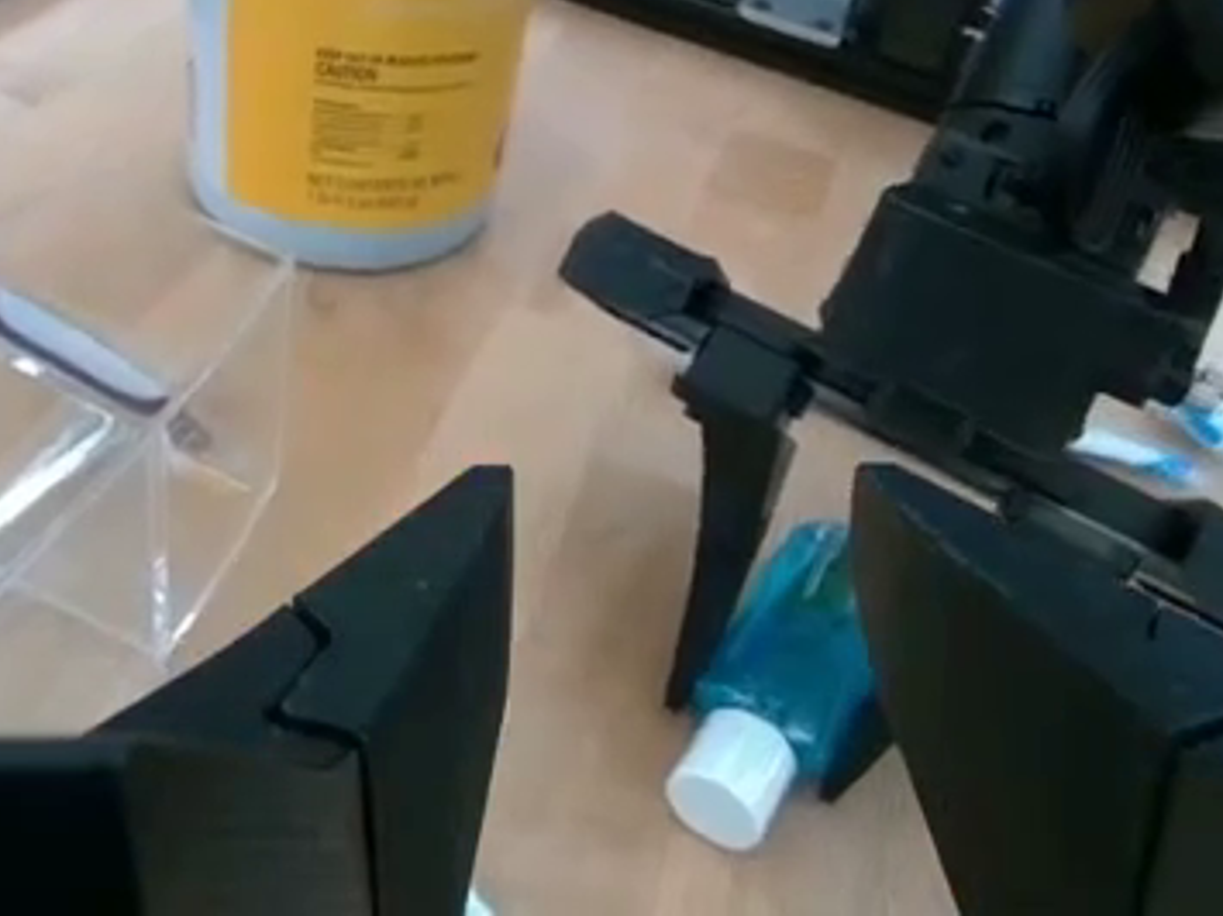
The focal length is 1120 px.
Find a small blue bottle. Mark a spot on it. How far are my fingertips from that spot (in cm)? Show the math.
Where the fingertips would meet: pixel (677, 502), depth: about 11.0 cm
Small blue bottle: pixel (783, 687), depth: about 25.1 cm
Forward = object depth - fingertip depth = 25.1 - 11.0 = 14.1 cm
Right of the fingertips: about 3.7 cm
Down from the fingertips: about 6.6 cm
Total distance = sqrt(forward^2 + right^2 + down^2) = sqrt(14.1^2 + 3.7^2 + 6.6^2) = 16.0 cm
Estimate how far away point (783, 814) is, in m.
0.251
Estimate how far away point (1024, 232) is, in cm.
20.5
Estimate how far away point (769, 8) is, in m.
0.536
